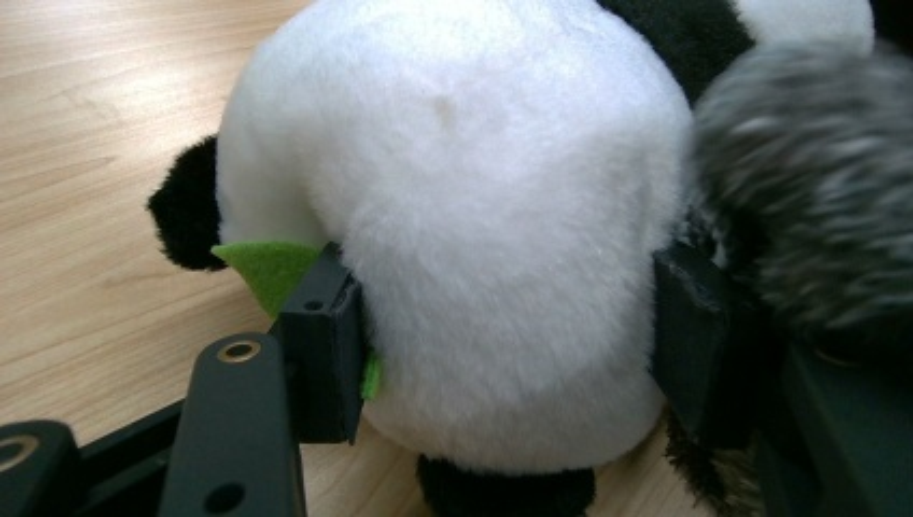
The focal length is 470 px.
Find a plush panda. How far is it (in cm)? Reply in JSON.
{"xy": [455, 134], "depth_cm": 7.7}
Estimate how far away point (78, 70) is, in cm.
21.2
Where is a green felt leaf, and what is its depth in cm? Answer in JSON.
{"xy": [270, 263], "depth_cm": 10.0}
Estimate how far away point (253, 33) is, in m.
0.26
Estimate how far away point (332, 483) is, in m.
0.13
